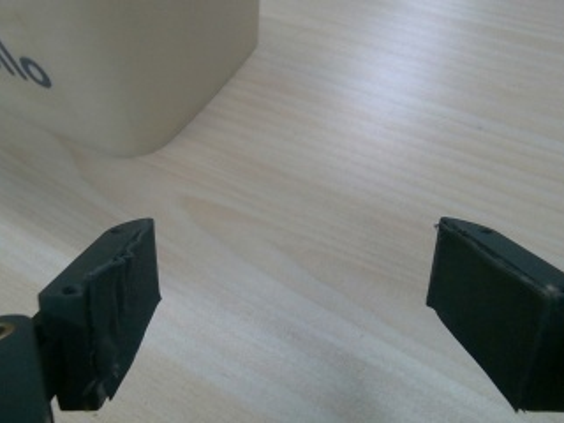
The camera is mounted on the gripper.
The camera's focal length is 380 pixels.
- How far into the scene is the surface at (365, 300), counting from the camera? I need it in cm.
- 15.8 cm
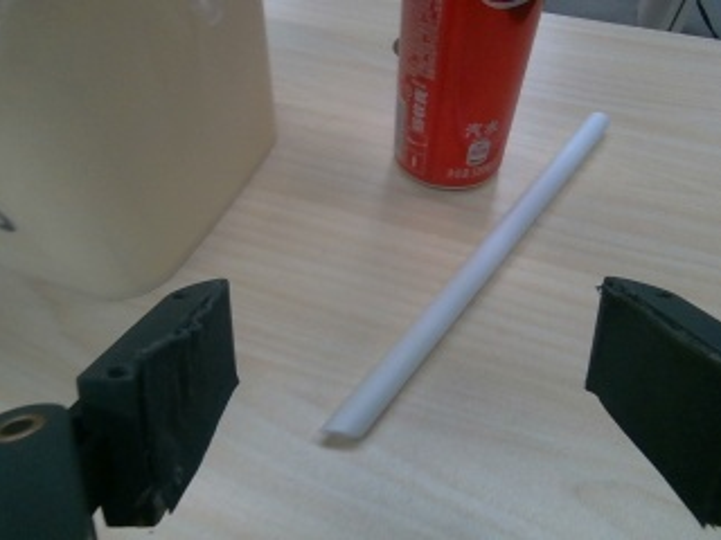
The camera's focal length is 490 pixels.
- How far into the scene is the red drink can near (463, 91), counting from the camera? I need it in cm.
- 20.1 cm
